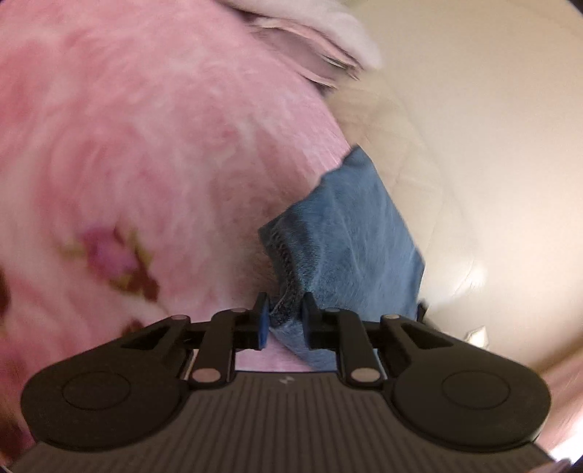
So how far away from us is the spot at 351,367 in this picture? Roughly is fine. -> The depth is 6 cm.
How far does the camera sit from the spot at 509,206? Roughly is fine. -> Looks like 78 cm.
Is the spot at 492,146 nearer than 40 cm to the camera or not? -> no
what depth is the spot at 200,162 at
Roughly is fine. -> The depth is 21 cm.
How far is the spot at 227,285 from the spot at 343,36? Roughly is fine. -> roughly 82 cm
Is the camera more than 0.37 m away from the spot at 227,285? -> no
